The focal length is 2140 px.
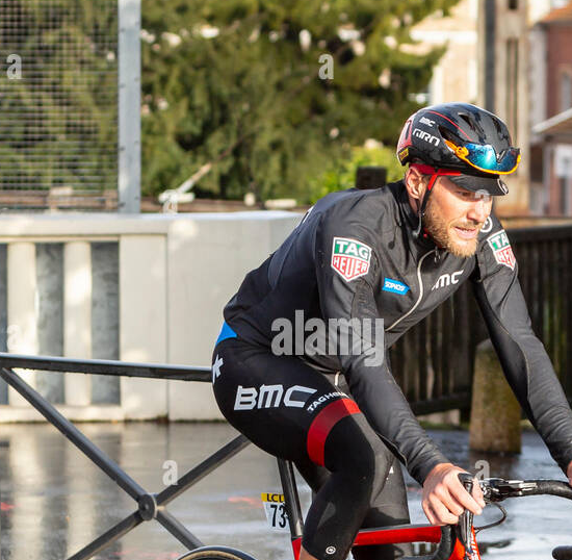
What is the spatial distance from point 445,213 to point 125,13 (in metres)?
9.04

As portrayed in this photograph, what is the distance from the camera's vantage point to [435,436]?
14.0 metres

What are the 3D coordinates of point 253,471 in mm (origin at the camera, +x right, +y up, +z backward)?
(-186, -1081, -12076)

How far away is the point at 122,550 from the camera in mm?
9499

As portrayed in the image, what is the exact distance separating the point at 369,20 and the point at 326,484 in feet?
163

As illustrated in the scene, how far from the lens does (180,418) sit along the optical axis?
13.9 m

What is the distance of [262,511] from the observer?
10421mm

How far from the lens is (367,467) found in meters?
4.93

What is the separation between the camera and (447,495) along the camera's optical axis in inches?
180

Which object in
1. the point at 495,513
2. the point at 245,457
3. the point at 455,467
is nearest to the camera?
the point at 455,467

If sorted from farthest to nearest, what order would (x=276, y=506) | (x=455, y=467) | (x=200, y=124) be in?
(x=200, y=124) > (x=276, y=506) > (x=455, y=467)

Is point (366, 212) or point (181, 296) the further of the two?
point (181, 296)

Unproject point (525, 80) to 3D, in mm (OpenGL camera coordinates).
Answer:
(7306, 6060, -65319)

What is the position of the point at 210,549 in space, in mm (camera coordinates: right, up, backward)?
(-199, -710, -5621)

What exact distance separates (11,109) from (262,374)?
9.10 metres

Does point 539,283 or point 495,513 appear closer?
point 495,513

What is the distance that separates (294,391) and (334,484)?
0.27 metres

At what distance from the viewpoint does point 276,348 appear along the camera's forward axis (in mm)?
5300

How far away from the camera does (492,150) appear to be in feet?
16.3

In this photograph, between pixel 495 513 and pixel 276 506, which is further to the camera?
pixel 495 513

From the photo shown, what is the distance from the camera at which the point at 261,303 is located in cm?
533

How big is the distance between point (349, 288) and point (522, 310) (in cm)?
51

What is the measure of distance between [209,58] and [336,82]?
810 centimetres
